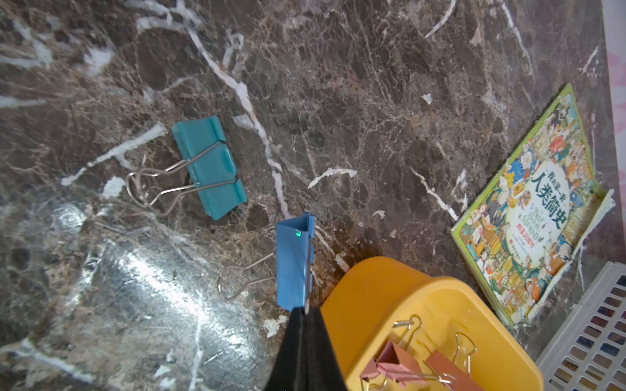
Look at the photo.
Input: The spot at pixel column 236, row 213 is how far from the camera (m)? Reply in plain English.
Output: The range from the camera to the spot at pixel column 236, row 213 is 0.146 m.
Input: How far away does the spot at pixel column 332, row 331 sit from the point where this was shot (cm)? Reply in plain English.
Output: In camera coordinates, the spot at pixel column 332, row 331 has a depth of 14.4 cm.
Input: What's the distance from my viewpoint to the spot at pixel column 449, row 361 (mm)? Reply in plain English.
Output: From the lens, the spot at pixel column 449, row 361 is about 224 mm away.
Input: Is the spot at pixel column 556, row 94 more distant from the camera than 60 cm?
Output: Nope.
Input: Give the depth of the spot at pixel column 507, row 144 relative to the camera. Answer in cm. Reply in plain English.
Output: Seen from the camera, the spot at pixel column 507, row 144 lies at a depth of 23.5 cm.
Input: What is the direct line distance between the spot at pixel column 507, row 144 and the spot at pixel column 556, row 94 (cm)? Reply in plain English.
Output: distance from the spot at pixel column 507, row 144 to the spot at pixel column 556, row 94 is roughly 9.3 cm
